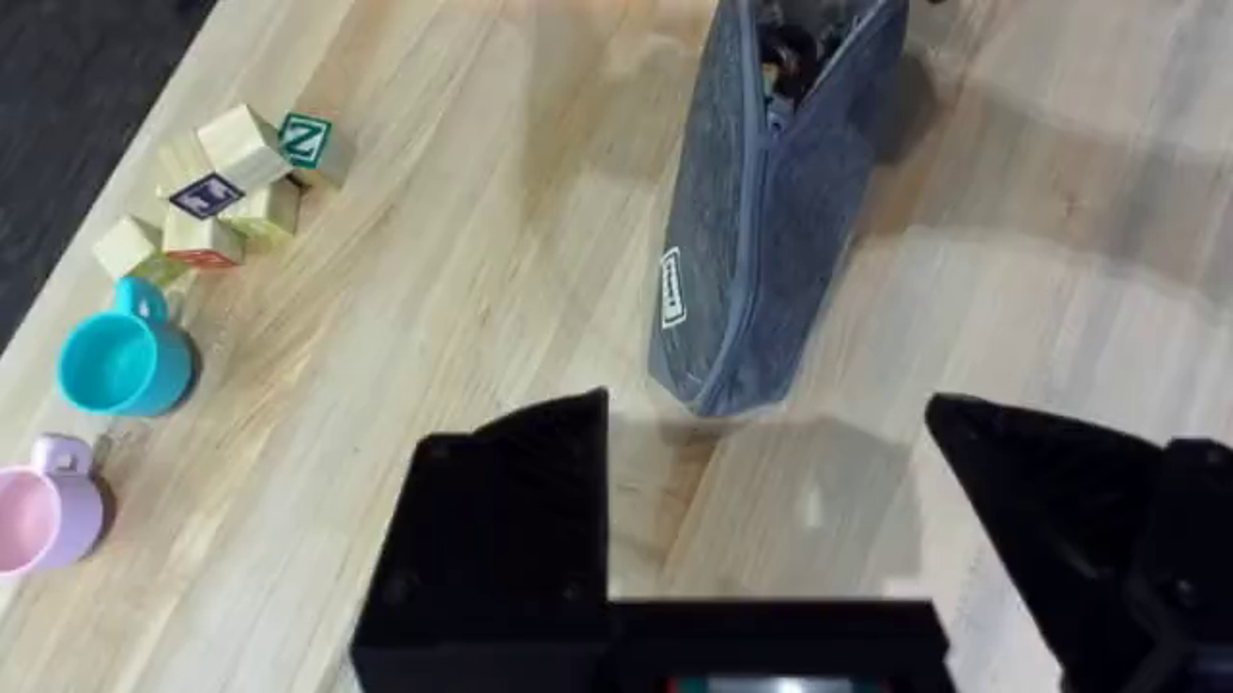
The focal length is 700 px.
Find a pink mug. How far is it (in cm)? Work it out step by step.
Position in the image: (49, 491)
Edges: (52, 436), (52, 566)
Size in the image = 566 - 436 = 130 px
Real size ≈ 6.7 cm
Distance from the camera = focal length * real size / size in the image = 700 * 6.7 / 130 = 36.1 cm
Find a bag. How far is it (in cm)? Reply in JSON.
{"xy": [773, 179], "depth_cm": 29.9}
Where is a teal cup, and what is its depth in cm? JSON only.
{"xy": [126, 357], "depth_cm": 39.7}
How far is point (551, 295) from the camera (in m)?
0.395
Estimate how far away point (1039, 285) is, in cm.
37.2
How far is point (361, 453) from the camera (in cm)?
38.7
